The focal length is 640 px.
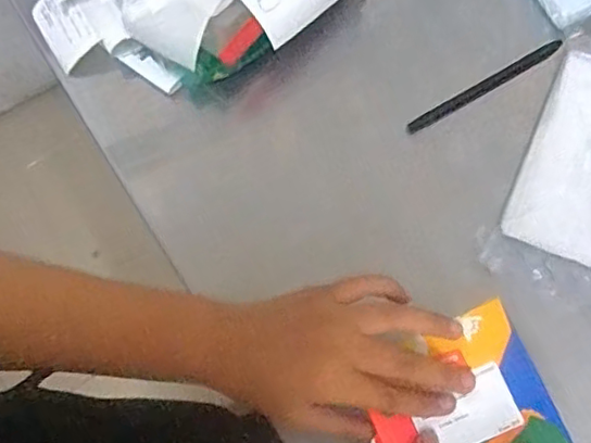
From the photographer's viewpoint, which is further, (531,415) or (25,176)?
(25,176)

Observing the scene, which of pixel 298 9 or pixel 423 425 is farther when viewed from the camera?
pixel 298 9

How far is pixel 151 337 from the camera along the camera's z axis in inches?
14.47

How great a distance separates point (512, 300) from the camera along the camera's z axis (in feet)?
1.438

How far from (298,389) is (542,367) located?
0.609ft

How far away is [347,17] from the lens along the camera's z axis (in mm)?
500

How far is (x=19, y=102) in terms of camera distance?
1444mm

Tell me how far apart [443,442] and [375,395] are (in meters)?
0.053

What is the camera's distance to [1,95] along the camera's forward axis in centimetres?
138.8

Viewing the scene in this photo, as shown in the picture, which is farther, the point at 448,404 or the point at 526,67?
the point at 526,67

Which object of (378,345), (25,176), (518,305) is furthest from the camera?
(25,176)

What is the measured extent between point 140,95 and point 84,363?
0.717ft

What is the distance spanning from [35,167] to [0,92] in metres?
0.164

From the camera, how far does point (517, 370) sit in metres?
0.369

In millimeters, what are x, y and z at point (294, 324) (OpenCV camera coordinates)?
(0, 59, 366)

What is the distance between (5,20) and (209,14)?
79.7 cm

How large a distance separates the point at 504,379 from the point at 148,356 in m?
0.207

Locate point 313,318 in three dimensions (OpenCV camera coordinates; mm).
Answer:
(11, 56, 366)

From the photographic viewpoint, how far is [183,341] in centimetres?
36.6

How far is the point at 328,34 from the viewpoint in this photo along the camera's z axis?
0.500m

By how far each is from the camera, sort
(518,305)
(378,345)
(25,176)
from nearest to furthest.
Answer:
(378,345), (518,305), (25,176)

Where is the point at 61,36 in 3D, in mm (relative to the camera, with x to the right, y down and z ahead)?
(-175, -138, 509)

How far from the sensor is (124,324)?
36.9 centimetres
